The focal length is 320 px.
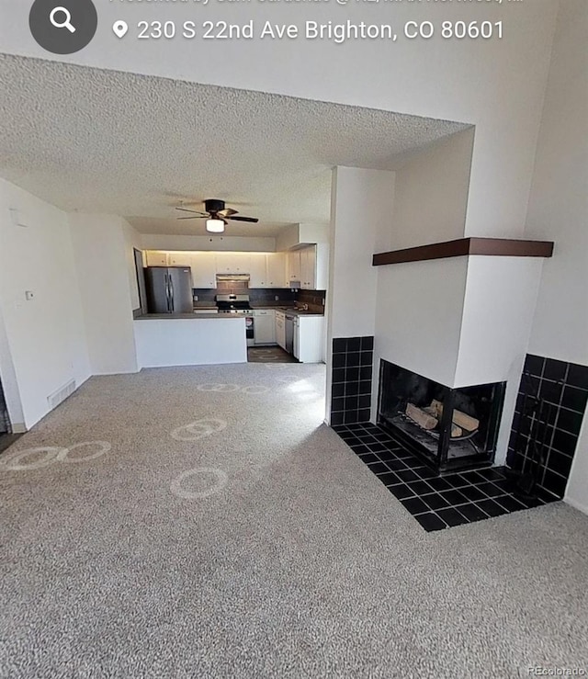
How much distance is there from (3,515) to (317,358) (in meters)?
4.37

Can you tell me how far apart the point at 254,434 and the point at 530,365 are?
7.60 feet

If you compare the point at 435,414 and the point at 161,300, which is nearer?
the point at 435,414

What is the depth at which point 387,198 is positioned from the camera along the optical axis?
2.91m

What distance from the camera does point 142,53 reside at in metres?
1.47

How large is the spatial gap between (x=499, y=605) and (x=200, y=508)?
5.37 feet

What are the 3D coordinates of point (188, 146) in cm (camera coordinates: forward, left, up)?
(230, 76, 140)

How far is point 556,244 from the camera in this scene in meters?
2.08

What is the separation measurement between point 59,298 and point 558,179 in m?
5.01

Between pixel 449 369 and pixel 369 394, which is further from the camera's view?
pixel 369 394

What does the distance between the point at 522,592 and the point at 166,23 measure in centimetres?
314

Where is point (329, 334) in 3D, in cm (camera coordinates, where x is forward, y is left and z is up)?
(308, -34, 4)

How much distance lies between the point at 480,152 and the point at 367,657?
108 inches

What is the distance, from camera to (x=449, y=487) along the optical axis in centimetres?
226

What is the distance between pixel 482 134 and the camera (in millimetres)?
2020

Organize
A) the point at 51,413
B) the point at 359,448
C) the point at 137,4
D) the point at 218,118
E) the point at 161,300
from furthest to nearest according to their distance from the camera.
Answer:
the point at 161,300 > the point at 51,413 > the point at 359,448 > the point at 218,118 > the point at 137,4

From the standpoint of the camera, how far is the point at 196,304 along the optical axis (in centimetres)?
725

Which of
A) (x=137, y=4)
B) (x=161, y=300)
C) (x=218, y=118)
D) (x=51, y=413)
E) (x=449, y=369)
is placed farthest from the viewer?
(x=161, y=300)

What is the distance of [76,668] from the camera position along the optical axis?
118cm

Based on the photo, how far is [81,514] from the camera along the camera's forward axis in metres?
1.97

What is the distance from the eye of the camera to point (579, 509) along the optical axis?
2.03 metres

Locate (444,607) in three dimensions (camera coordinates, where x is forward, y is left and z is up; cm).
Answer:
(141, -67, -120)

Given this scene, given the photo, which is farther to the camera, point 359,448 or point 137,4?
point 359,448
